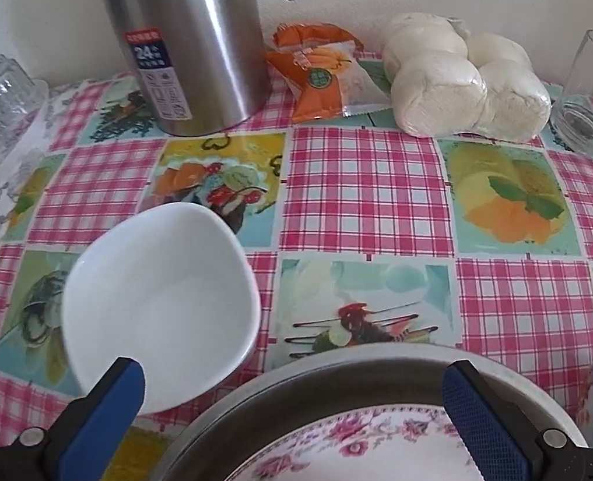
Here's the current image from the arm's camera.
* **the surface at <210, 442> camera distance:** 13.6cm.
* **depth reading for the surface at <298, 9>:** 35.6cm.
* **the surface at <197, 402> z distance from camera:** 19.8cm.
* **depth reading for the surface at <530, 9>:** 29.7cm.
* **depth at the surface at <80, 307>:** 17.7cm.
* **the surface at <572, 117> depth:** 26.8cm.
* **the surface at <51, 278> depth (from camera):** 25.1cm.
